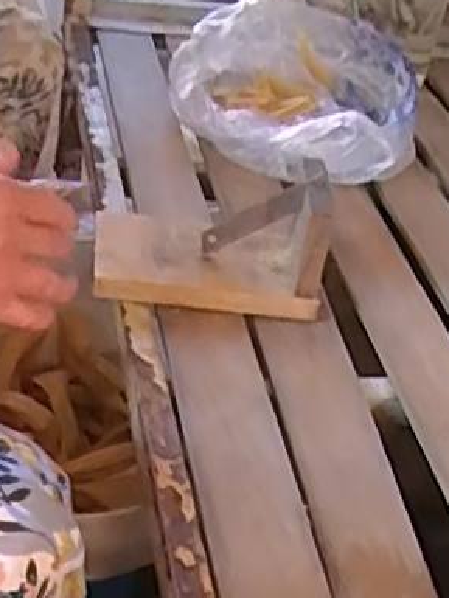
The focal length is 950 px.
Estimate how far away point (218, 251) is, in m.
0.62
